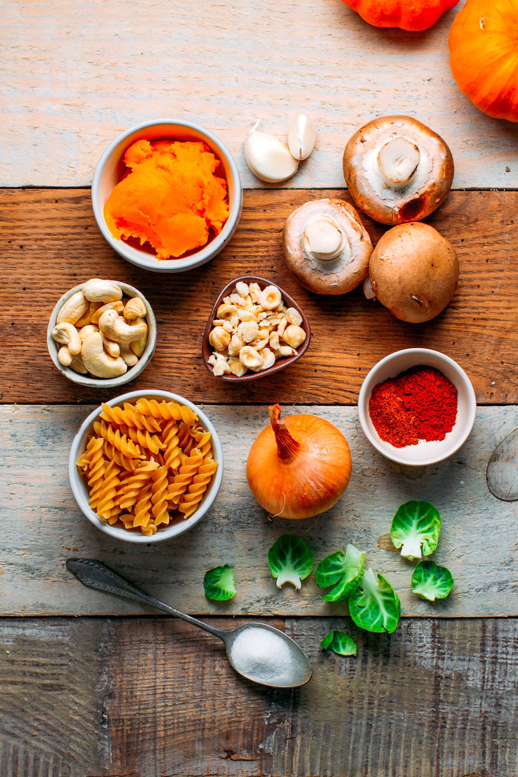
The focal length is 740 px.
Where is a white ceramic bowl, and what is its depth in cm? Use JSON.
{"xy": [82, 484], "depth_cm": 39.3}
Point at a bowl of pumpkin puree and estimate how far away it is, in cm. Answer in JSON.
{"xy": [166, 195], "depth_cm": 38.8}
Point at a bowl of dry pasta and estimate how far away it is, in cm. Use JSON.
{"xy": [146, 465], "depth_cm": 37.9}
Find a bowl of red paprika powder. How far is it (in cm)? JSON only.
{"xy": [417, 407], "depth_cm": 40.8}
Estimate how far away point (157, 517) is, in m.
0.38
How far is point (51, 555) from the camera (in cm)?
42.3
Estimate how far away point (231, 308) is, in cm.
39.9
